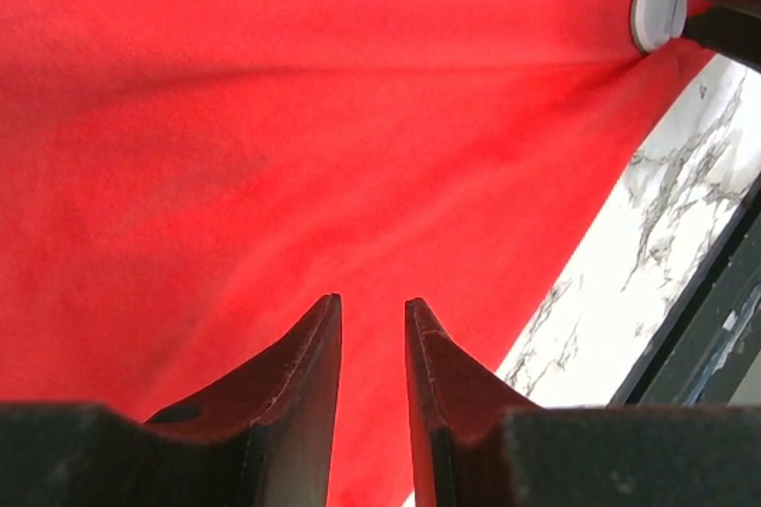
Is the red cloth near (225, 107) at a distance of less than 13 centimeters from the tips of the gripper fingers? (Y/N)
Y
